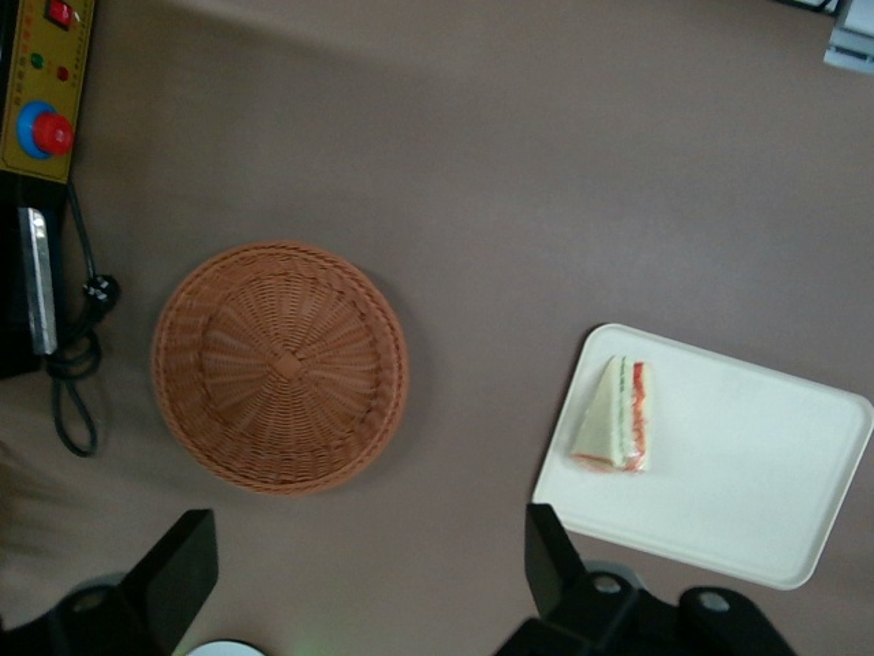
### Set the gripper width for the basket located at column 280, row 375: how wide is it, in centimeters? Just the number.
28.7

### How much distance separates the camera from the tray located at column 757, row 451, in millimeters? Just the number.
663

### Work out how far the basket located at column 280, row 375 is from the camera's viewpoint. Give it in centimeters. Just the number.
64.3

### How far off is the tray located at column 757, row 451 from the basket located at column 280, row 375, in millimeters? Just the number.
602

